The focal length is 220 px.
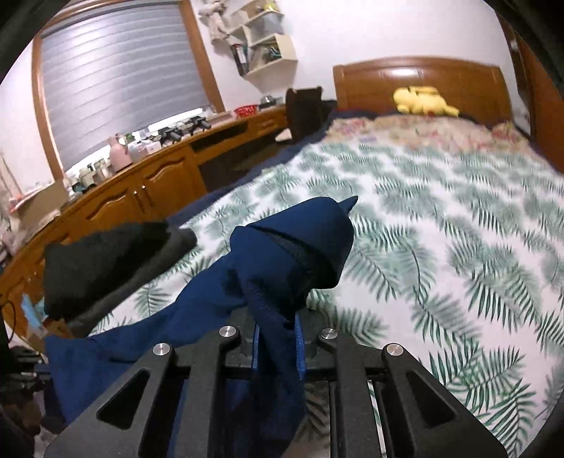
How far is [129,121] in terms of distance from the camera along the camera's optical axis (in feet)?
3.76

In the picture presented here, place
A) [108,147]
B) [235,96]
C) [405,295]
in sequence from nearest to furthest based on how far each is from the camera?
[405,295] < [108,147] < [235,96]

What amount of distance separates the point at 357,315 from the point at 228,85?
6.933 ft

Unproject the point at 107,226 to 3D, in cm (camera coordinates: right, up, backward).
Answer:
(-84.6, 3.8, -85.3)

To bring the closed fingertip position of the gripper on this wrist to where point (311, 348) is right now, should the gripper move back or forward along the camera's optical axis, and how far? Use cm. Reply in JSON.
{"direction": "back", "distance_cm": 5.7}

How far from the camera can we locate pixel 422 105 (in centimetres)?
95.1

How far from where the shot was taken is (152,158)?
0.96 metres

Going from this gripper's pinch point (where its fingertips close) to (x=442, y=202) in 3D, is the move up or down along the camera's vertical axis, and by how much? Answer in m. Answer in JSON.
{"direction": "up", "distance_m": 0.107}

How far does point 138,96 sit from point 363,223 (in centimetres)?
173.4

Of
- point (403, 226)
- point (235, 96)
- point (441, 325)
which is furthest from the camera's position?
point (235, 96)

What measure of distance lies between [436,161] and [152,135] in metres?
1.72

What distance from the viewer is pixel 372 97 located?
4.204ft

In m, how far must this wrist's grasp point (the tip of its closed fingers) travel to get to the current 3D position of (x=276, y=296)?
0.03

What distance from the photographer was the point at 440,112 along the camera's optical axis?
0.90 metres

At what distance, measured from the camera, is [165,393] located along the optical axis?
0.05m

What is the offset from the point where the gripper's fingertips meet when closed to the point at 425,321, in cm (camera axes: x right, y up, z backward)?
(18.1, -6.9, -7.2)

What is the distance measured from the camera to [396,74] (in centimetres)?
108.2

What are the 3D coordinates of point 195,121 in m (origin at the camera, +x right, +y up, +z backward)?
(-0.565, 0.799, -1.315)

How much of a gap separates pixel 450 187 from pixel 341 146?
0.58 m

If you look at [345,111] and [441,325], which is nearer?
[441,325]

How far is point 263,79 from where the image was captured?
1812 millimetres

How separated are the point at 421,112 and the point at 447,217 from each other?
3.774 ft

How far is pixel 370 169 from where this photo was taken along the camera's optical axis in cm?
60.1

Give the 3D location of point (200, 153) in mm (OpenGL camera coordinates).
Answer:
(-454, 489, -1197)

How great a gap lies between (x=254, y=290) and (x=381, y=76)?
1806mm

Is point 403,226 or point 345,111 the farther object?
point 345,111

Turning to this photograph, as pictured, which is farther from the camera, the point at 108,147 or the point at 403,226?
the point at 108,147
